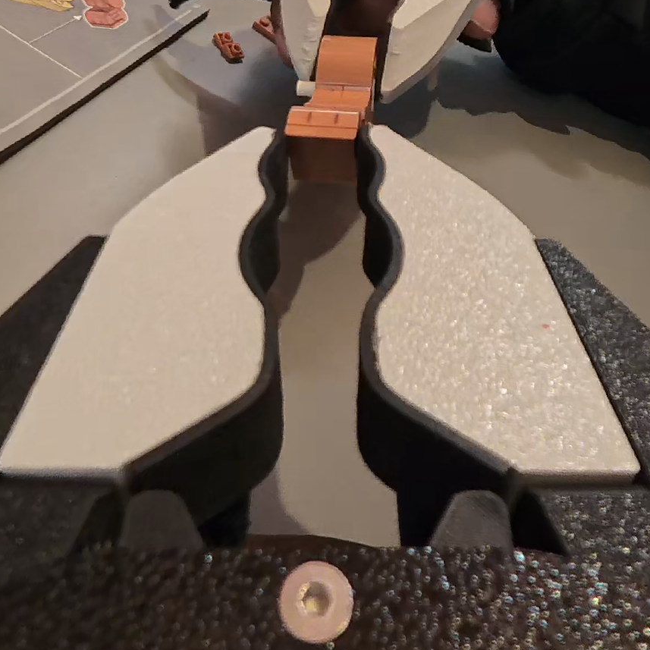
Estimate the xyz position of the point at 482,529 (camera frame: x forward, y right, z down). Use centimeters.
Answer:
(6.3, 1.5, 1.8)

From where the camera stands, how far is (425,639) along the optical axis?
0.176 ft

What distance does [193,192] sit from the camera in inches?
3.98

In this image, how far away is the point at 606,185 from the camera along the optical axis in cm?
37.4

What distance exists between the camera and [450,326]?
0.265 feet

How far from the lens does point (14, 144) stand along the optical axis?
0.189 m

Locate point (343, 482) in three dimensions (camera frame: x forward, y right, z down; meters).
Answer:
(0.193, 0.005, 0.042)

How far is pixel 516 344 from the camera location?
0.259 ft

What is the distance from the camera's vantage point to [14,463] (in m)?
0.068

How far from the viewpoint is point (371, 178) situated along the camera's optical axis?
0.109 meters

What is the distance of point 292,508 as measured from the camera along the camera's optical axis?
181 mm
